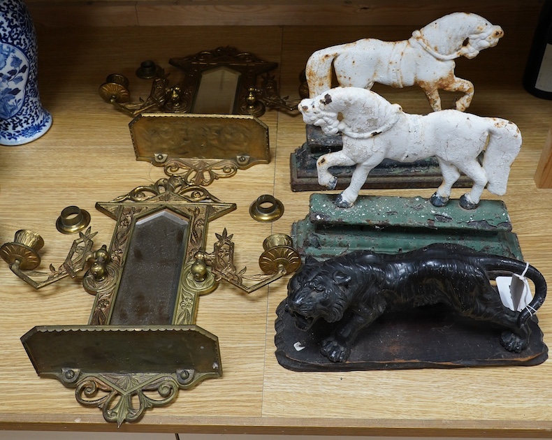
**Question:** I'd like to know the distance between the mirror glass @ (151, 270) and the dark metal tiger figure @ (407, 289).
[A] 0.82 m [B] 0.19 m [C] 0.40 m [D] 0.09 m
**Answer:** [C]

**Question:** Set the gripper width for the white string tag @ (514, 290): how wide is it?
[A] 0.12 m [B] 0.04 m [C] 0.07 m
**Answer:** [B]

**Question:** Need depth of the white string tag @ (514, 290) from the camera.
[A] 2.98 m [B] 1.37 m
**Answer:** [B]

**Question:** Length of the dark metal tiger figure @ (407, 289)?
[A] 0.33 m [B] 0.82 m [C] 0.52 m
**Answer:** [A]

